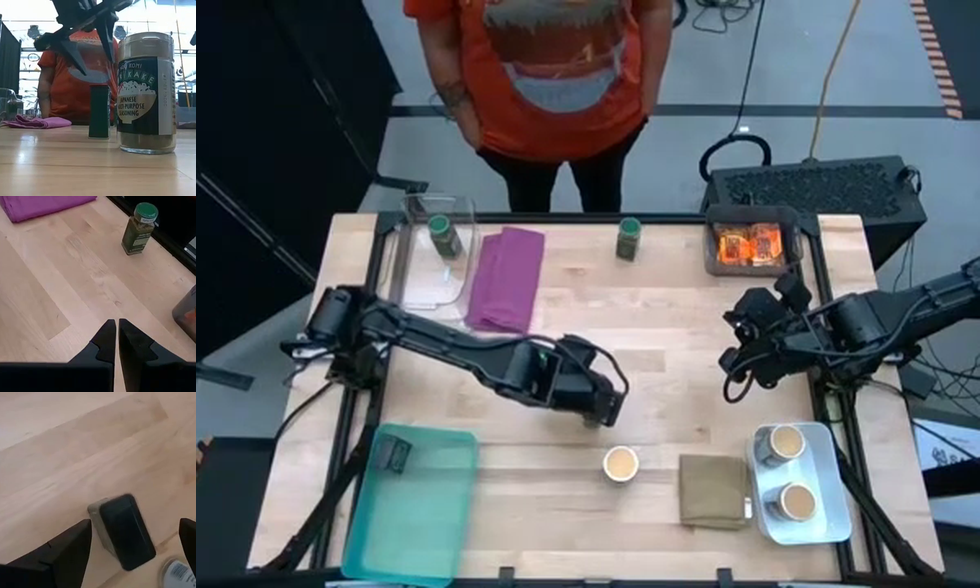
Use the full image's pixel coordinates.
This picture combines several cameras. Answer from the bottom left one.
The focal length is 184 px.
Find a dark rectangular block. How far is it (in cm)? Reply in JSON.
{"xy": [123, 531], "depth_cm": 14.4}
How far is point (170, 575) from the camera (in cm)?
21.1
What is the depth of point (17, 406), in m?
0.20
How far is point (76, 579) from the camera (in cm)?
8.2
